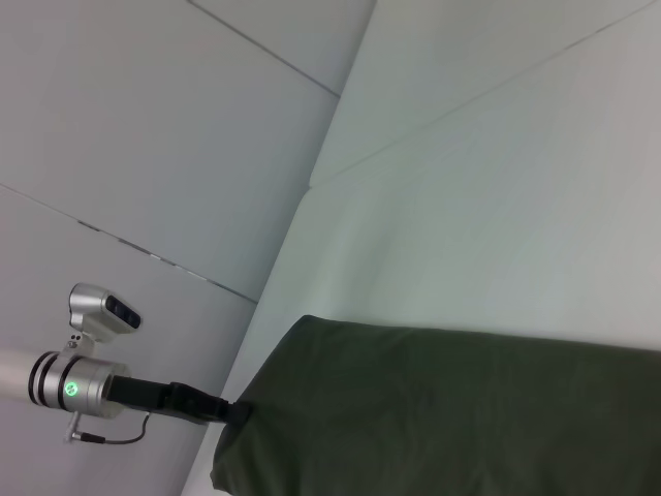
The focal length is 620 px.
Is the spot at (22, 173) located more distant from the camera compared to the spot at (345, 389)?
Yes

The spot at (143, 94): more than 490 mm from the lens or not?
Yes

Which is nearest the camera out of the spot at (147, 131) and the spot at (350, 361)?
The spot at (350, 361)

How far is the spot at (422, 460) to the spot at (345, 389)?
~143 mm

Camera-to-spot at (422, 460) range?
~434 mm

How far from the camera would you say the spot at (248, 440) is?
~651 mm

Please give distance of the spot at (22, 173) from the spot at (143, 94).
~225 mm

